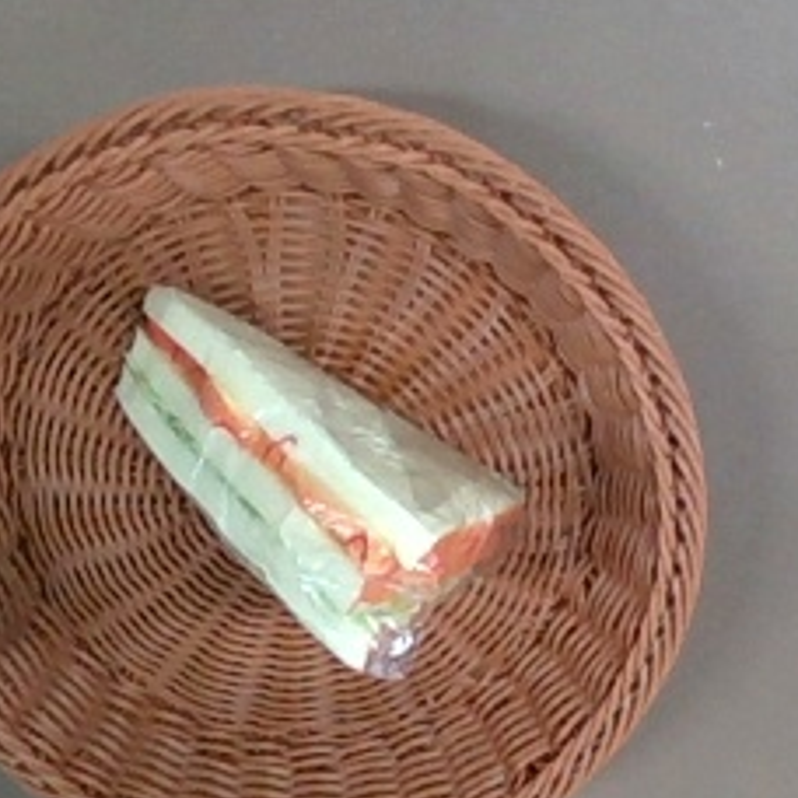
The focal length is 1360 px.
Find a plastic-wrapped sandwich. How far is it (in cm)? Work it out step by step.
Position in the image: (351, 509)
Edge pixels: (242, 556), (346, 386)
Span in pixels = √((346 - 242)² + (556 - 386)²) = 199 px
Physical span ≈ 6.8 cm
Distance = focal length × physical span / span in pixels = 1360 × 6.8 / 199 = 46.5 cm
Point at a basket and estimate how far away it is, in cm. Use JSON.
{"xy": [78, 621], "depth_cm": 53.2}
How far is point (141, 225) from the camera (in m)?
0.48
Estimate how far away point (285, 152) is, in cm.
44.3
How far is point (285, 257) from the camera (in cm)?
48.1
